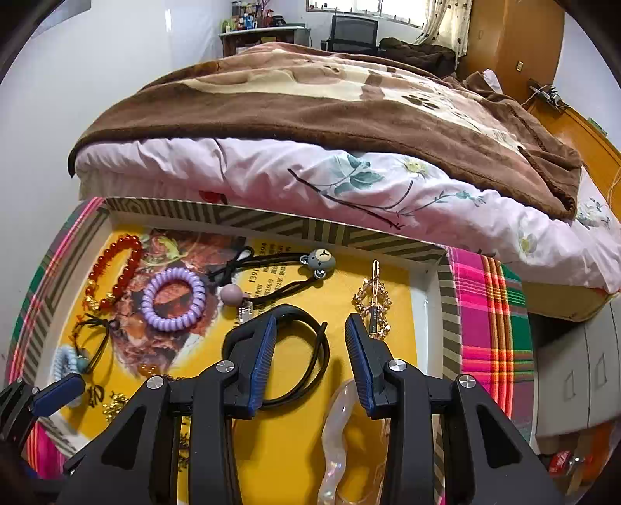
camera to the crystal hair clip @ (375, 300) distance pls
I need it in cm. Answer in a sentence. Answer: In camera coordinates, the crystal hair clip @ (375, 300) has a depth of 15.6 cm.
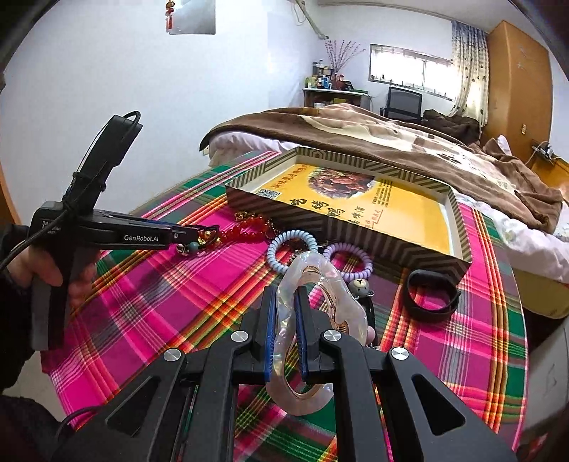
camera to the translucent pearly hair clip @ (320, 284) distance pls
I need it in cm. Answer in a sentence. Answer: In camera coordinates, the translucent pearly hair clip @ (320, 284) has a depth of 12.0 cm.
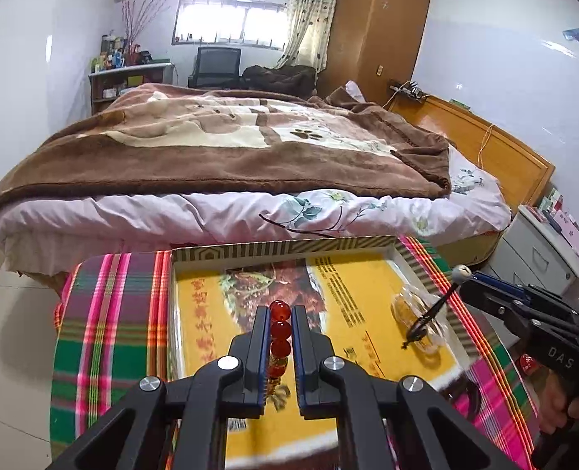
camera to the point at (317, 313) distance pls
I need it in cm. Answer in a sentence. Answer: In camera coordinates, the point at (317, 313) has a depth of 27.6 cm.
